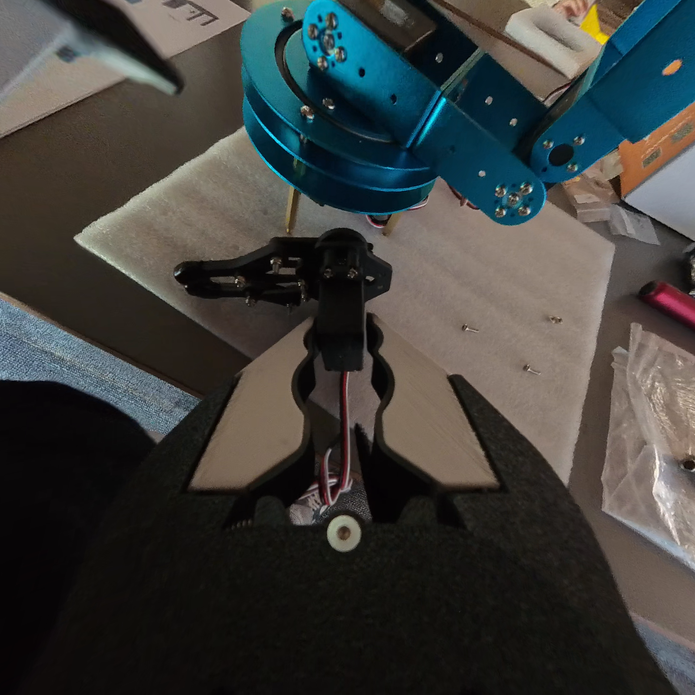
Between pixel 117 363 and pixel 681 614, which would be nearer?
pixel 681 614

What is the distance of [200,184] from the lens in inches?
7.69

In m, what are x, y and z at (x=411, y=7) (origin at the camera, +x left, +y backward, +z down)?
(-0.029, -0.133, -0.156)

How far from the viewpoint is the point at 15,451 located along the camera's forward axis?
0.477 ft

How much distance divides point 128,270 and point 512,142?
224 millimetres

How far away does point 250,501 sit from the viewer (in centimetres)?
6.3

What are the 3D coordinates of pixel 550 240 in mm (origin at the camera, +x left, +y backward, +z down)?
(-178, -257, -94)

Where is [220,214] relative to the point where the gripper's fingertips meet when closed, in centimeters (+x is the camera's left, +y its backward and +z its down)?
(8.2, -3.8, -7.2)

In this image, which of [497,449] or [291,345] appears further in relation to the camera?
[291,345]

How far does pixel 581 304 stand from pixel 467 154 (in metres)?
0.180

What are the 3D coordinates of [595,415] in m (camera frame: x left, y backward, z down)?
(-0.169, -0.199, 0.046)

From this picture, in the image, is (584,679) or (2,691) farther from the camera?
(2,691)

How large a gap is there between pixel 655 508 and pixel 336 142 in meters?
0.272

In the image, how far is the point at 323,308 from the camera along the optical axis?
124mm

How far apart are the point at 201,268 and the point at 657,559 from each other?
0.305 meters

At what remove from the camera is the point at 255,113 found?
13.8 centimetres

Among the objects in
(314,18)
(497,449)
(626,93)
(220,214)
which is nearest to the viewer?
(497,449)

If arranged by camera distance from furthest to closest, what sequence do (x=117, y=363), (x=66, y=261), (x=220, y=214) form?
(x=117, y=363), (x=220, y=214), (x=66, y=261)

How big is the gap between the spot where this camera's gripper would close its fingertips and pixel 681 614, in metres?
0.249

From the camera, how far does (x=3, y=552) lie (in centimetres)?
11.8

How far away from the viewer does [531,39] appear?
39.8 cm

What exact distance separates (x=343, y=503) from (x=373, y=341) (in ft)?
0.282

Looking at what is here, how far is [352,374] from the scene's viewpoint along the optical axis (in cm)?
17.0

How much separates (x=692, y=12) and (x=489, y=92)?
0.087 meters

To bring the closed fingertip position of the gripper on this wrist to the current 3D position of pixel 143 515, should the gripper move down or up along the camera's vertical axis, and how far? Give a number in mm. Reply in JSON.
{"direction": "down", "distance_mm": 48}

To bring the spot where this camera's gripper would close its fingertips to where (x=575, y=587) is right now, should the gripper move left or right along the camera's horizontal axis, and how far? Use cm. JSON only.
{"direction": "right", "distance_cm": 3.8}

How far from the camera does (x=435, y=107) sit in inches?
4.81
